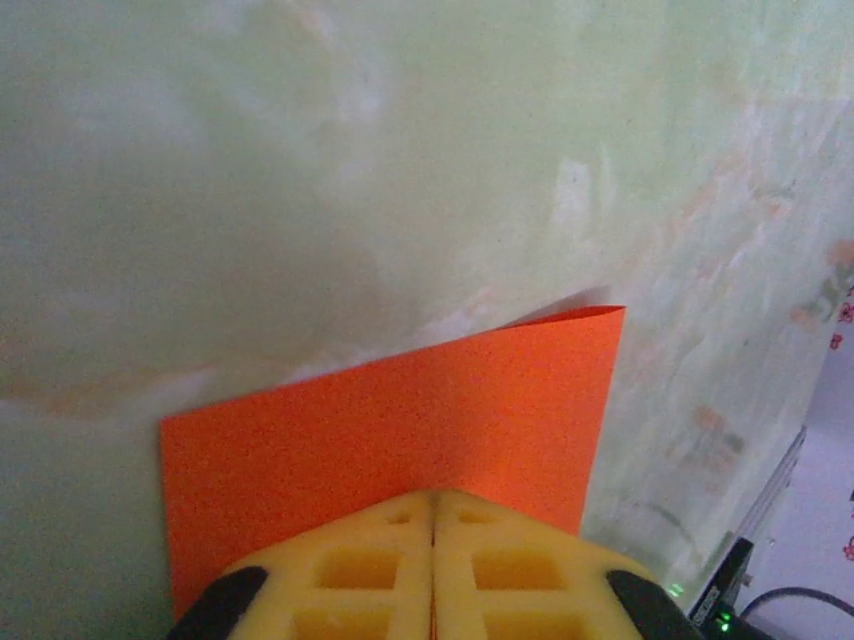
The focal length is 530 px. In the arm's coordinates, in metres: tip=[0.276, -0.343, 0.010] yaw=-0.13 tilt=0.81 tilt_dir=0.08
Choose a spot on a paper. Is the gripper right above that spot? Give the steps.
Paper: pixel (402, 419)
Going straight down, the gripper lands at: (433, 483)
Error right in the picture ≈ -0.010 m
Error up in the picture ≈ 0.019 m
Picture right, in the arm's axes = (cos(yaw), sin(yaw)) = (cos(-0.13), sin(-0.13)) = (0.992, -0.130)
Picture up, in the arm's axes = (-sin(yaw), cos(yaw)) = (0.130, 0.992)
Move = error right * picture right + error up * picture up = -0.010 * (0.992, -0.130) + 0.019 * (0.130, 0.992) = (-0.007, 0.020) m
Target = tip + move = (0.276, -0.343) + (-0.007, 0.020) = (0.269, -0.323) m
Distance to move = sqrt((-0.007)^2 + 0.020^2) = 0.021 m
Lined up (within 0.02 m)? 0.021 >= 0.02, so no
